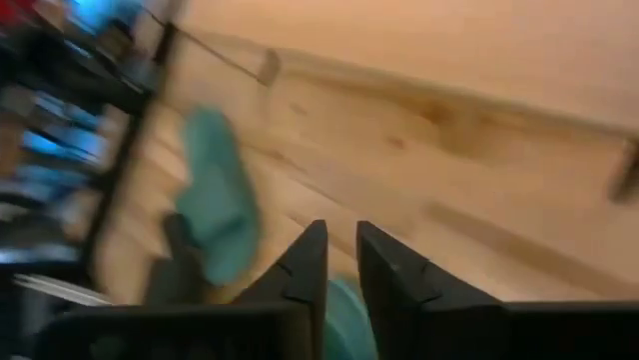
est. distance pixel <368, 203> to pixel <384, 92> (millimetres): 121
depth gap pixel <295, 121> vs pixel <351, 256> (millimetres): 75
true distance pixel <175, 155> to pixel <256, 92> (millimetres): 196
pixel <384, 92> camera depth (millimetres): 352
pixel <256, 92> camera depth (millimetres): 467
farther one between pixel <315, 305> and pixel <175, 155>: pixel <175, 155>
